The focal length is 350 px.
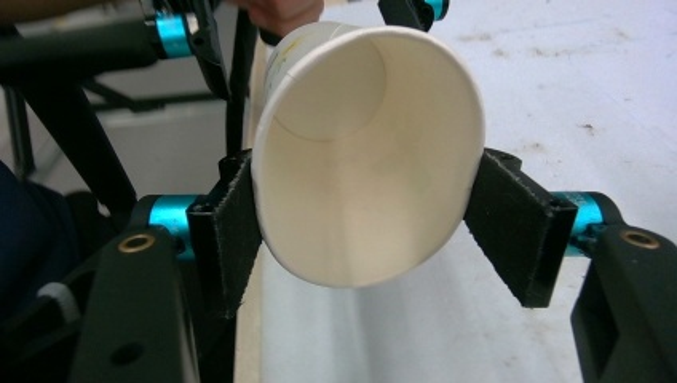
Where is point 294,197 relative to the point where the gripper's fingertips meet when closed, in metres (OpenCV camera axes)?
(-0.023, -0.005, 0.001)

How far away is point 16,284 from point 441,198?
10.73 inches

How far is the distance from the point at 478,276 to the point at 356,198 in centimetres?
11.3

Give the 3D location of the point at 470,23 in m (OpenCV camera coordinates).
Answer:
(0.154, -0.196, 0.403)

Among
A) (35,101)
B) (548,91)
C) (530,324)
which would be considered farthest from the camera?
(35,101)

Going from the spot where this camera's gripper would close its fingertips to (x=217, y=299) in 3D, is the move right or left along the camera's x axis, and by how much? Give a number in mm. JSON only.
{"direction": "left", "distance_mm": 35}

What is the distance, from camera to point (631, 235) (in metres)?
0.067

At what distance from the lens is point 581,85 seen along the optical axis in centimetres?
30.9

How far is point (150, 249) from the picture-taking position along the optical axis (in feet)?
0.216

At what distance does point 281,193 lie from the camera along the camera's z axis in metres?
0.107

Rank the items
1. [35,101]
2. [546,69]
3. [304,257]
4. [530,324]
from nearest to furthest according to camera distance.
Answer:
[304,257] → [530,324] → [546,69] → [35,101]

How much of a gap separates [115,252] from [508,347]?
0.586ft

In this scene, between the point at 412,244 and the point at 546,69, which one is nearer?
the point at 412,244

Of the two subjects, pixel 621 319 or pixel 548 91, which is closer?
pixel 621 319

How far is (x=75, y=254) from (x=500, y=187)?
34.0 cm

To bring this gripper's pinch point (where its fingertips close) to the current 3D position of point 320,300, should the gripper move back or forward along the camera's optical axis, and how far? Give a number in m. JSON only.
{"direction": "forward", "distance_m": 0.083}

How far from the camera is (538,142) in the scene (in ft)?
0.869

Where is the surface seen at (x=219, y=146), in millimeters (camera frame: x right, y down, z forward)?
(-419, -159, 1226)

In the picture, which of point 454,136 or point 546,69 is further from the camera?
point 546,69

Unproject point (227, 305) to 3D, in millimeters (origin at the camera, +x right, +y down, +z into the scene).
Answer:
(-24, 25, 75)

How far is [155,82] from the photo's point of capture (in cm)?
150.9

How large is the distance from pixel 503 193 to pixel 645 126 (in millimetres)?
275

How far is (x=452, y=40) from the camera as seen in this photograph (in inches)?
14.91

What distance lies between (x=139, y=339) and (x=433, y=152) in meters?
0.091

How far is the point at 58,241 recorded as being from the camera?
27.1 cm

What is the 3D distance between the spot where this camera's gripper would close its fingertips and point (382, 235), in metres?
0.010

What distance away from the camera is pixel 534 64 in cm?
33.6
